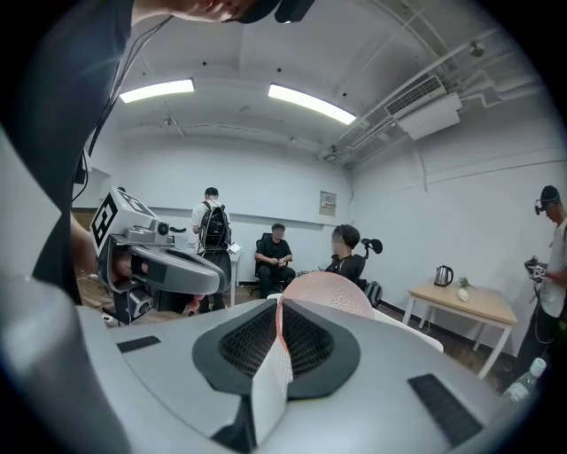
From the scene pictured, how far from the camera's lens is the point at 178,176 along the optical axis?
223.4cm

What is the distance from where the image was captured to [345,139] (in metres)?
2.404

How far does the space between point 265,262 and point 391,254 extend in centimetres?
231.9

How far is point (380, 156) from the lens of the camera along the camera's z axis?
90.95 inches

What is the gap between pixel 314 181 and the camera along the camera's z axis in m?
2.972

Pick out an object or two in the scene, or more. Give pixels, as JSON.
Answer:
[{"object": "cup", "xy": [326, 291]}]

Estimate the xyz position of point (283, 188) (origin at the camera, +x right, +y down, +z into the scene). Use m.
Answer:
(0.057, -0.948, 2.792)

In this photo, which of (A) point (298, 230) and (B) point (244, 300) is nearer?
(B) point (244, 300)

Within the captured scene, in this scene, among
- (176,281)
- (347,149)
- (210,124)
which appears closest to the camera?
(176,281)

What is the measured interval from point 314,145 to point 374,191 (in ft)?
5.372

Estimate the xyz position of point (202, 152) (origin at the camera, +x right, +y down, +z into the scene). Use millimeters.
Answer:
(-1651, -1671, 2332)

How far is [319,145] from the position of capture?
2514 millimetres

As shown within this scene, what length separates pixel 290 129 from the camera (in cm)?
233.3

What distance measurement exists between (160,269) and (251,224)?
2641 millimetres

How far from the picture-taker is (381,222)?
7.744 ft

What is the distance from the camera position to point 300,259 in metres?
2.980

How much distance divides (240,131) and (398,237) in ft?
12.118

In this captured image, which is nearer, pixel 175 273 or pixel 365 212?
pixel 175 273
